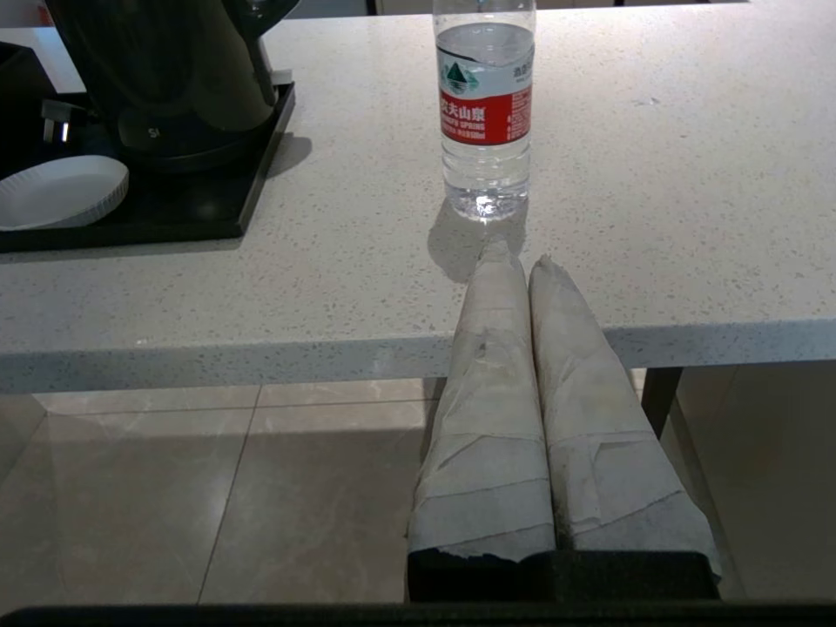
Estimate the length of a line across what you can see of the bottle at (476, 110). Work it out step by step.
Physical size ≈ 5.5 cm
Endpoints: (440, 110), (529, 110)
Size in pixels = 529 - 440 = 89 px
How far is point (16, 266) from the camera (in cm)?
34.8
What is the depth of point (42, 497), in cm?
121.4
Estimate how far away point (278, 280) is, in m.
0.340
